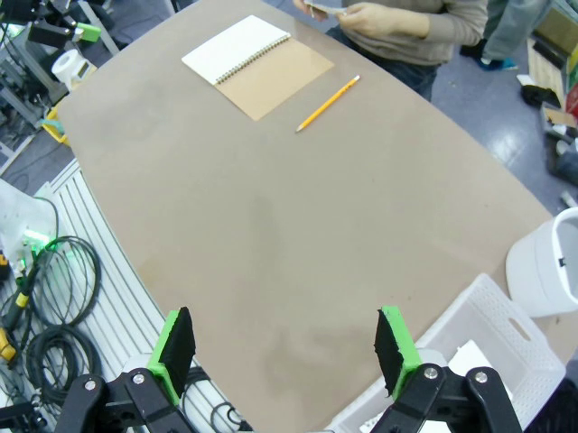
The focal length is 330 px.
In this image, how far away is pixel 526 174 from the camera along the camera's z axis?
142.1 centimetres

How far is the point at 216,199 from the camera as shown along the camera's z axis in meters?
0.530

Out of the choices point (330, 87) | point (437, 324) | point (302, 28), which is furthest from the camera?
point (302, 28)

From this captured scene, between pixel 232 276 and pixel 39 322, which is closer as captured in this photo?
pixel 232 276

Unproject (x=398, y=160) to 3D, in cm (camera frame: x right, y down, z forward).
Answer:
(18.2, -10.9, 52.1)

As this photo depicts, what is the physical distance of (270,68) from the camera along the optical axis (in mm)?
620

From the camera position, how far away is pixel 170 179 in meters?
0.554

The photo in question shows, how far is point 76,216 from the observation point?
724mm

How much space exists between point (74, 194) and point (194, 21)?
0.563m

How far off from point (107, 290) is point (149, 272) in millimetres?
244

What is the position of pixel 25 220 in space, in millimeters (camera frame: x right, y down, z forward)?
(-641, -11, 613)

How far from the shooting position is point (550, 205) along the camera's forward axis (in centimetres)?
135.0

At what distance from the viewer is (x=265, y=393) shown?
0.420m

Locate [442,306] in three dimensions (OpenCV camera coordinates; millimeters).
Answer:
(223, 119, 434)

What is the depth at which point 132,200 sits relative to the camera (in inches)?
21.65

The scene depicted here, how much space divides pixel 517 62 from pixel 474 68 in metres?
0.437

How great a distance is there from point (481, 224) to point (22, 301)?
98.4 cm

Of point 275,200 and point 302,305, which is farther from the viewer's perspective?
point 275,200

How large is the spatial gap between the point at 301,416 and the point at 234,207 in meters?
0.336

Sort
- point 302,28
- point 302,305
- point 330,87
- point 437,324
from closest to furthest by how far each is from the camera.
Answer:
1. point 437,324
2. point 302,305
3. point 330,87
4. point 302,28

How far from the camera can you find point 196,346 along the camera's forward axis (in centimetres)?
45.3

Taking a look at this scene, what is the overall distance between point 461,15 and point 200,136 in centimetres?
62.3

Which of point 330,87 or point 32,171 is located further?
point 32,171
